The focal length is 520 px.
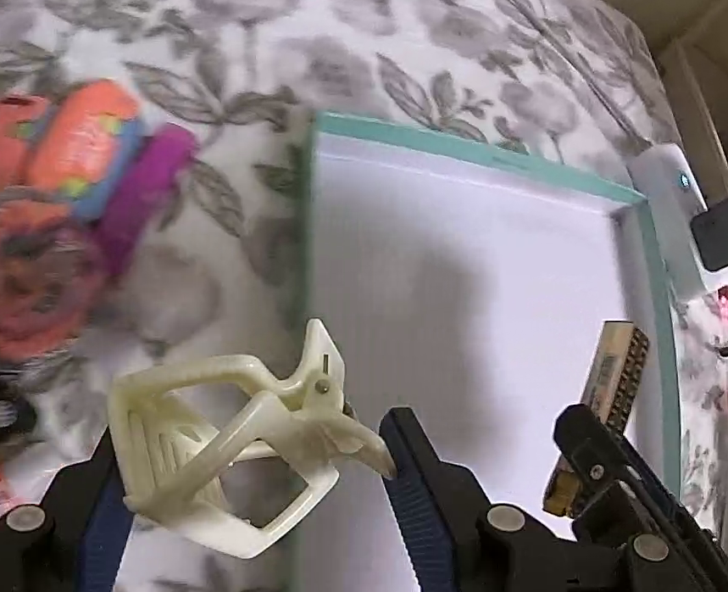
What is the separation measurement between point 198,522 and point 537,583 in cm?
6.1

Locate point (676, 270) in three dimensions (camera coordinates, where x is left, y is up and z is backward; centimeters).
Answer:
(-23.7, 1.7, -34.0)

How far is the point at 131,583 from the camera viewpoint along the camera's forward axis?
6.91 inches

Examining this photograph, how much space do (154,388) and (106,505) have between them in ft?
0.077

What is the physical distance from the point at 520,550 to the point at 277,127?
0.772ft

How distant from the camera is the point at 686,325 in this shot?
33.8 centimetres

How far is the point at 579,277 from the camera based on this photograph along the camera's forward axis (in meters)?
0.301

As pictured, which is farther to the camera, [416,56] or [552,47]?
[552,47]

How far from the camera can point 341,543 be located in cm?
21.0

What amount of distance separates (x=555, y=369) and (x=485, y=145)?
0.412 feet

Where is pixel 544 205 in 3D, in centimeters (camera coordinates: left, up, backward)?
(-11.3, 5.4, -30.6)

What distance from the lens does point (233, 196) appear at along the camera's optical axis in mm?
239

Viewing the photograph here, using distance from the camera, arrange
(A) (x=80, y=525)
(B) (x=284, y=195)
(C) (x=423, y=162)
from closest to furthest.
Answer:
(A) (x=80, y=525), (B) (x=284, y=195), (C) (x=423, y=162)

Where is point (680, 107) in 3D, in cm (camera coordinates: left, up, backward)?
(-36.9, 20.3, -48.3)

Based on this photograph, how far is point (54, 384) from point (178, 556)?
0.293 feet

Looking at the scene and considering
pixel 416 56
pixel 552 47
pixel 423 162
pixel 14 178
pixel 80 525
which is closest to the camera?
pixel 80 525

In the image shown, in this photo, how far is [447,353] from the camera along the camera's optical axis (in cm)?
25.3

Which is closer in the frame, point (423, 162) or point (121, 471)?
point (121, 471)

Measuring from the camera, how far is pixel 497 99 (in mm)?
324

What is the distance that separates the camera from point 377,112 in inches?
11.21

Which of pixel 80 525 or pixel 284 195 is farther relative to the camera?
pixel 284 195

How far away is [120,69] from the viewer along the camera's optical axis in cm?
23.6

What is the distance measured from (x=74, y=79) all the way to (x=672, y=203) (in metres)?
0.397
